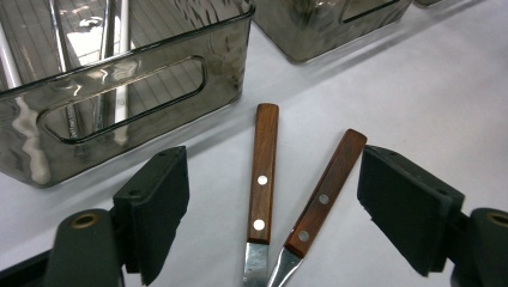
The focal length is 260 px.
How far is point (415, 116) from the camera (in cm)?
21.2
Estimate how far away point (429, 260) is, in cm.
7.0
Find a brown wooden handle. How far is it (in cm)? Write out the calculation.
Location: (313, 217)
Opposite edges: (316, 188), (336, 198)
Apparent size = √((336 - 316)² + (198 - 188)²) = 22 px
Real size ≈ 1.4 cm
Depth = focal length × real size / apparent size = 260 × 1.4 / 22 = 16.5 cm
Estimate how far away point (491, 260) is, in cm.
5.1
